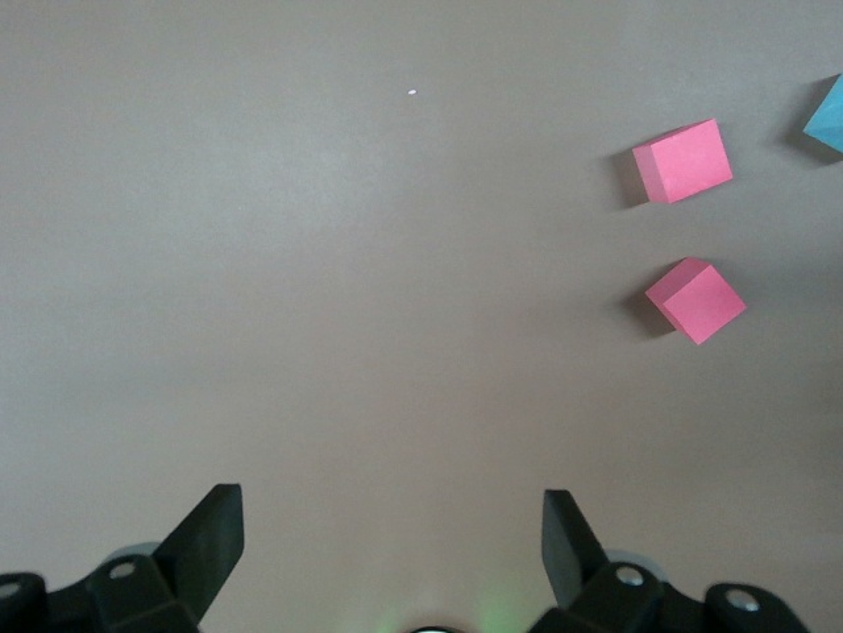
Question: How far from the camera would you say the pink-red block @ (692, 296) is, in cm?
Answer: 50.9

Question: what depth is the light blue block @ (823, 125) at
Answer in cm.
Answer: 48.7

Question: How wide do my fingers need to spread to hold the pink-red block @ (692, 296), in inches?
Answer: 2.5

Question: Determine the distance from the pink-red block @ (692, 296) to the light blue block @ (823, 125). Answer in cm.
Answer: 20.1

